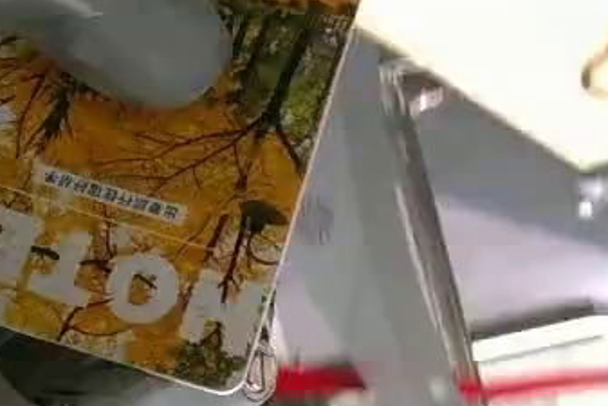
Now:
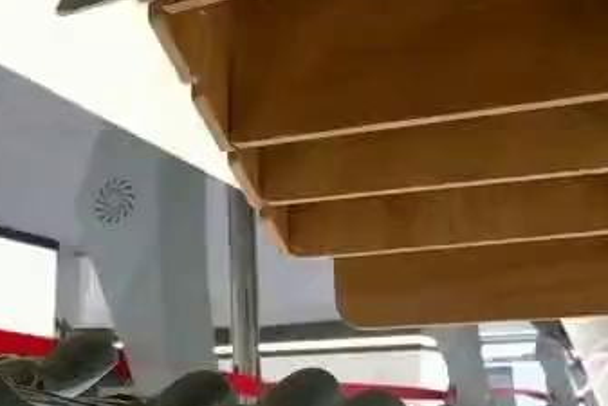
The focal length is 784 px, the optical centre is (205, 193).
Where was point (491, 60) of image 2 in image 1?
out of view
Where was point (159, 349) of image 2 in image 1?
[393, 360]
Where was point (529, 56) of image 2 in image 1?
out of view
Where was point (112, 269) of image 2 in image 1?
[326, 289]
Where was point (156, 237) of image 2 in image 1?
[365, 249]
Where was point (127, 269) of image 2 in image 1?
[341, 287]
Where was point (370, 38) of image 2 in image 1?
out of view
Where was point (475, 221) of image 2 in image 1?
out of view
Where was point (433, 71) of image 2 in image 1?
out of view
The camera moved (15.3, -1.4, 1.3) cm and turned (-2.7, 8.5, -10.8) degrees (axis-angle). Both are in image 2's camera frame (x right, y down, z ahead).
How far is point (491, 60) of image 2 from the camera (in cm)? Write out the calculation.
Match in image 1: out of view, so can't triangulate
Depth by eye: about 18.3 cm
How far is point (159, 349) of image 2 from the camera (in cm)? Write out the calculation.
Match in image 1: (393, 360)
Lens distortion: small
Corrected for the turn = (393, 360) rotated by (2.7, -8.5, 10.8) degrees = (243, 339)
Parallax in x = 243 - 159 = 84 px
Pixels from centre = 243 - 205 = 38 px
Depth = (focal length * move right - pixels from centre * move ahead) / parallax = (784 * 15.3 - 38 * 1.3) / 84 = (11995.2 - 49.4) / 84 = 11945.8 / 84 = 142.2 cm
